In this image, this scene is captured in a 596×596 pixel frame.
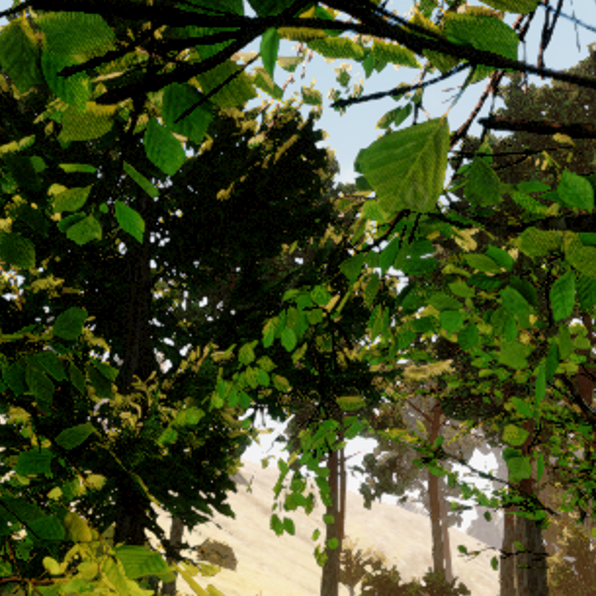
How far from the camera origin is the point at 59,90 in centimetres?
163

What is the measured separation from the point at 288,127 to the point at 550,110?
37730mm

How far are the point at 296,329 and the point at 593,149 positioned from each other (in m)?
42.7

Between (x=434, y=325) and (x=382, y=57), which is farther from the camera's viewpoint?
(x=434, y=325)

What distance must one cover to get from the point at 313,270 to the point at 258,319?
1102 millimetres

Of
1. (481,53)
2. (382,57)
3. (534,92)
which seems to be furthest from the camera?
(534,92)

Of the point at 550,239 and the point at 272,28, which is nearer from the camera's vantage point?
the point at 272,28

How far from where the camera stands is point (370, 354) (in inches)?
602

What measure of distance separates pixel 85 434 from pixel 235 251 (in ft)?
25.3

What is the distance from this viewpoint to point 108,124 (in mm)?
1724

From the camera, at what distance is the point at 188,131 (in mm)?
1724

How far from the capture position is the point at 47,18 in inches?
56.2

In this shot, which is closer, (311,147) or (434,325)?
(434,325)

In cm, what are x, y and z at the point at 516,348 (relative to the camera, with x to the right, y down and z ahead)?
(75, 20, 234)

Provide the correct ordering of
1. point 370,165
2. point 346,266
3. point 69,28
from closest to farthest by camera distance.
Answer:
1. point 370,165
2. point 69,28
3. point 346,266

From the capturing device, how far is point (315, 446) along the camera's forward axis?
11.1 ft

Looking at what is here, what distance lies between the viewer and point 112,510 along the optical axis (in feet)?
25.0

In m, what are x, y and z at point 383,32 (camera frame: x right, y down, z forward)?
(0.10, -0.32, 0.88)

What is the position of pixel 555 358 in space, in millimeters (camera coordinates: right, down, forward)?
(809, 218, 2146)

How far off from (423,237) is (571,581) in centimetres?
5177

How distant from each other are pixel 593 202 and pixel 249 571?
254 ft

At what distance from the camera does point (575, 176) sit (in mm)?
1912

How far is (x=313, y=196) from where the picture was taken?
936cm
